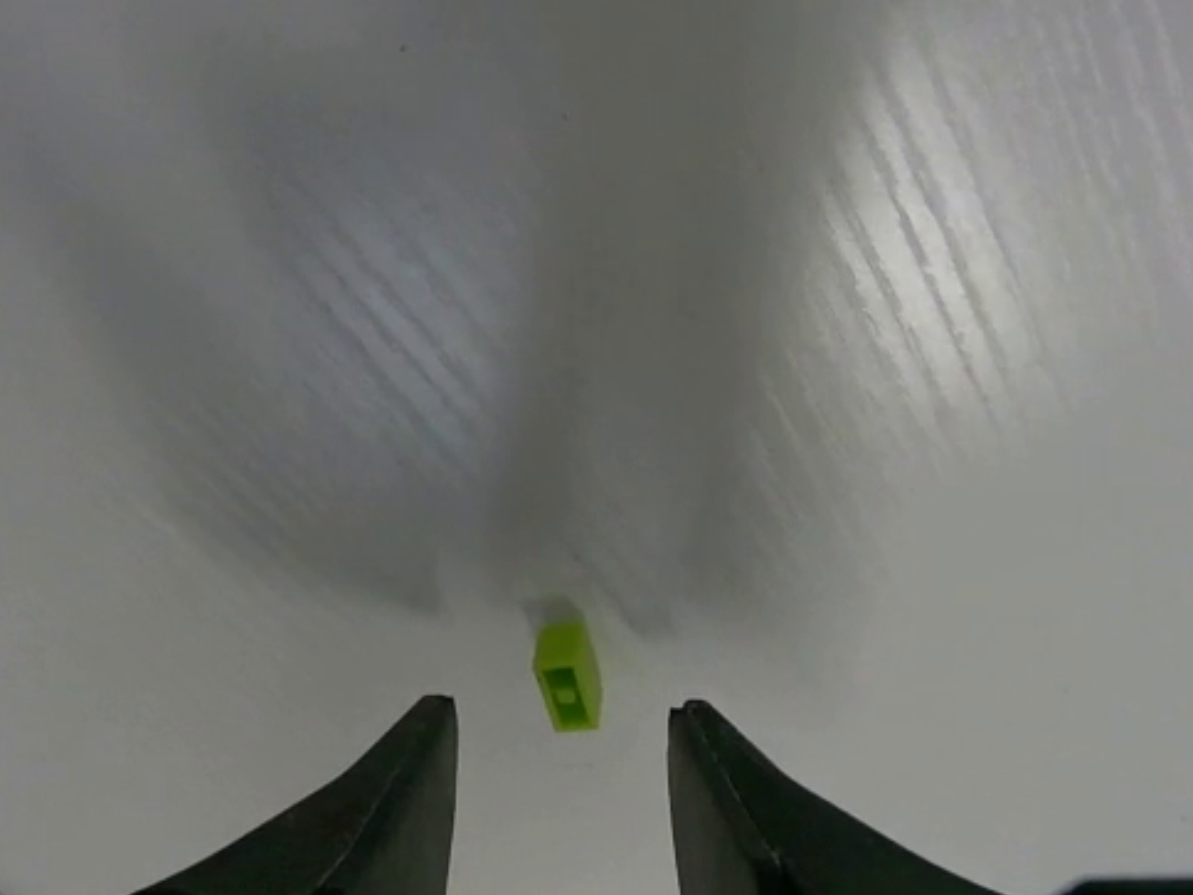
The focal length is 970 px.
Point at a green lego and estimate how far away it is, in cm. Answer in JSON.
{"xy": [563, 662], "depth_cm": 15.9}
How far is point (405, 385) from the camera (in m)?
0.14
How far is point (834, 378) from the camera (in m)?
0.13
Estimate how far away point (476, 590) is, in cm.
16.1
